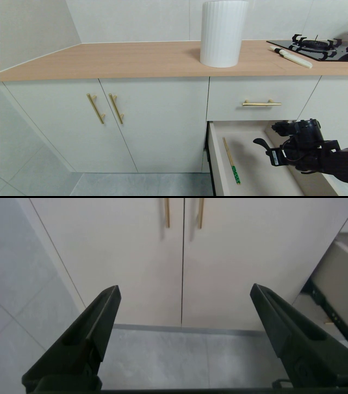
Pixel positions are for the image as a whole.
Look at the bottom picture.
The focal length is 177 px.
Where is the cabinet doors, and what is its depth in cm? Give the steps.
Position in the image: (234, 257)
Edge pixels: (184, 264), (316, 264)
Size in pixels = 316 - 184 = 132 px
Real size: about 41.5 cm
Distance from the camera = focal length * real size / size in pixels = 177 * 41.5 / 132 = 55.6 cm
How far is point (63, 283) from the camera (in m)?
0.653
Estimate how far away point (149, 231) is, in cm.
50.5
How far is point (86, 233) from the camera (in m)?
0.517
